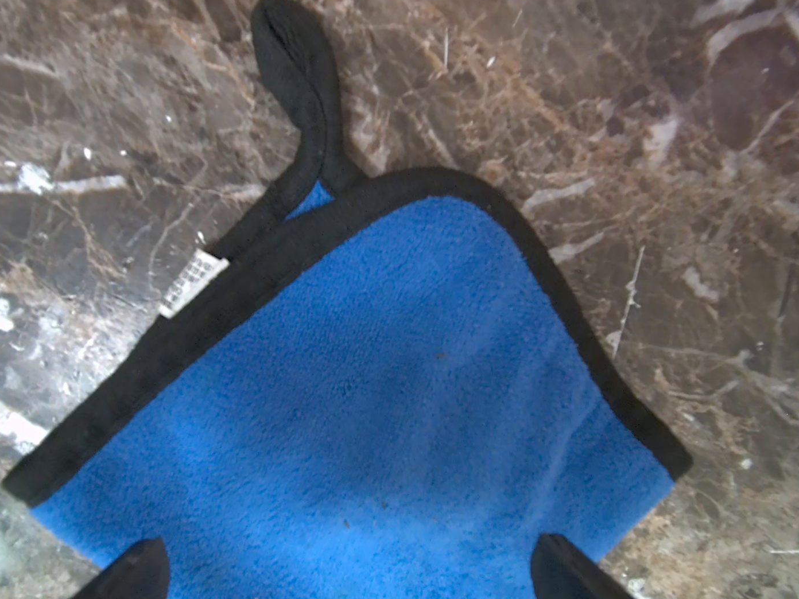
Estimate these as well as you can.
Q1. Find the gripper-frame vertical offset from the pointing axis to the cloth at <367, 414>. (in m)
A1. up 0.017

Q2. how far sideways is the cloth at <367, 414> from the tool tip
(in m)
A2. right 0.005

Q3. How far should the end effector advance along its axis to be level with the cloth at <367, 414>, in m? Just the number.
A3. 0.032

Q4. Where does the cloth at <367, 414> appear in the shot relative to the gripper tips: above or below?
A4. above

